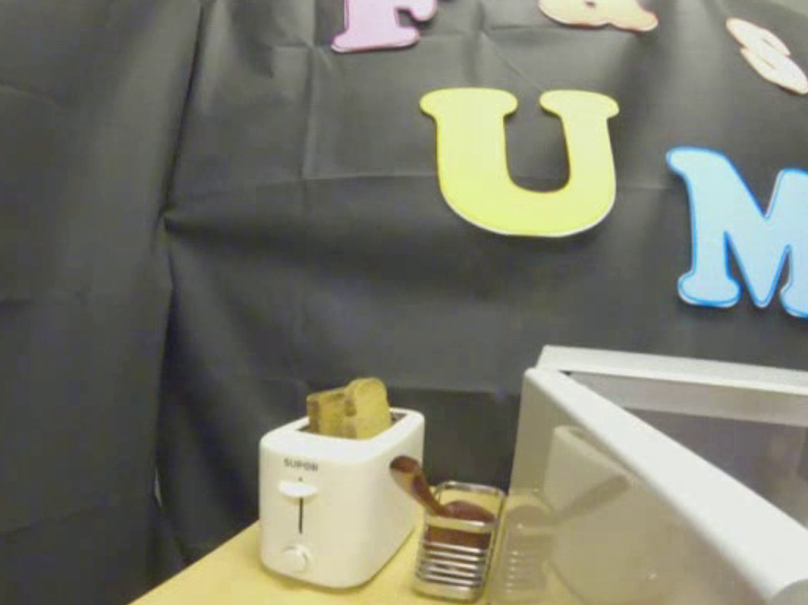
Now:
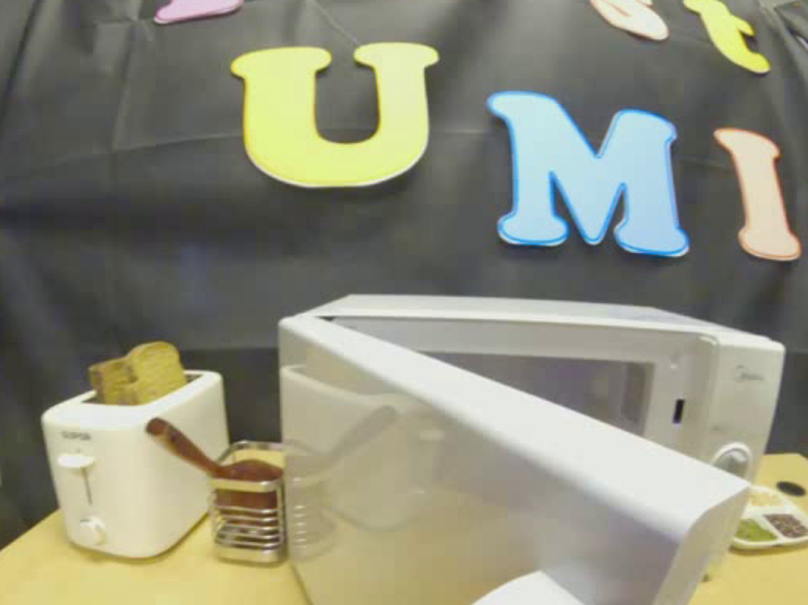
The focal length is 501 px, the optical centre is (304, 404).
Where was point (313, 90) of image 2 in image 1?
[503, 135]
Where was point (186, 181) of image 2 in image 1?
[379, 216]
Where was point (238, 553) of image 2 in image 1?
[434, 589]
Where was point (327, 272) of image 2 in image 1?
[516, 319]
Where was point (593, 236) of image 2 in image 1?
[762, 298]
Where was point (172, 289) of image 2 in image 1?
[361, 323]
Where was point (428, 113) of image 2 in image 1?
[614, 166]
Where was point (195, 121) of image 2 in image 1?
[386, 156]
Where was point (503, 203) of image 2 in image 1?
[683, 261]
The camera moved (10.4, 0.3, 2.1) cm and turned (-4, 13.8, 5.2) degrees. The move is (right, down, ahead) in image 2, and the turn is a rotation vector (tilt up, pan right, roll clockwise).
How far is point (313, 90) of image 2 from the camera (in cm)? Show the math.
Same point in image 1: (503, 135)
Lens distortion: too large to triangulate
Depth ≈ 68.1 cm
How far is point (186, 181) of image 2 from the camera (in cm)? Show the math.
Same point in image 1: (379, 216)
Lens distortion: too large to triangulate
Depth ≈ 72.6 cm
